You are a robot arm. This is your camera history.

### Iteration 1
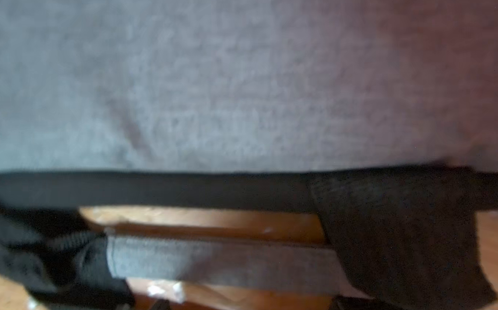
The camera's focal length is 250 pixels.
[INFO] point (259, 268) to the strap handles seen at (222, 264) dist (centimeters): 1.4

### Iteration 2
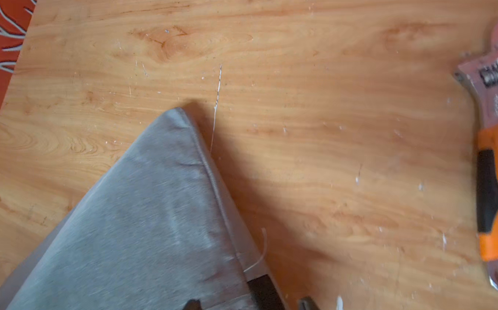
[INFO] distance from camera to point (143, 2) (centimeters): 43.8

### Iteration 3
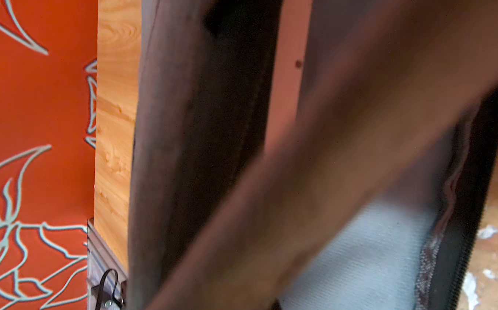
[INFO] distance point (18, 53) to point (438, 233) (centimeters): 63.5
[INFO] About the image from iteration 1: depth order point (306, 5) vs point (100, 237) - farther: point (100, 237)

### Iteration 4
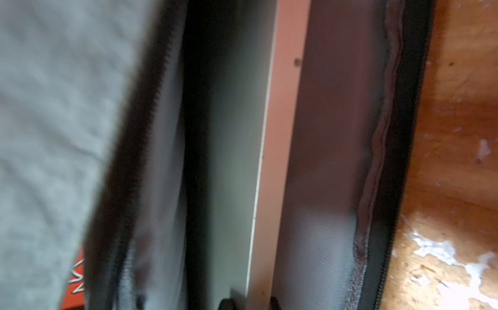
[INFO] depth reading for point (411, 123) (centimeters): 11.8
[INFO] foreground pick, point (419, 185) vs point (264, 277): point (264, 277)
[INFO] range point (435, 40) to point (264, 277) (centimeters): 11.9
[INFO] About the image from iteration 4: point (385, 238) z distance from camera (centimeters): 12.6
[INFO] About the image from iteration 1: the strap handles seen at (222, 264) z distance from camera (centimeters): 9.4
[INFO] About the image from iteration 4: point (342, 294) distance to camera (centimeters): 13.7
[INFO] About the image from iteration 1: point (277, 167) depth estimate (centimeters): 7.8
